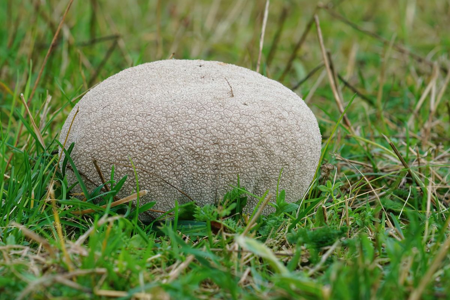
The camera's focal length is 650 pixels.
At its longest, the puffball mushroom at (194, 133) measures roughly 12.1 cm.
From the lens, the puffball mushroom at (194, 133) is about 29.8 cm away.
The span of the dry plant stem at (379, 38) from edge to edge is 0.3 cm.
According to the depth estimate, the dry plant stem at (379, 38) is 48.9 cm from the camera.
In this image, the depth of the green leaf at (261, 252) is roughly 25.8 cm.
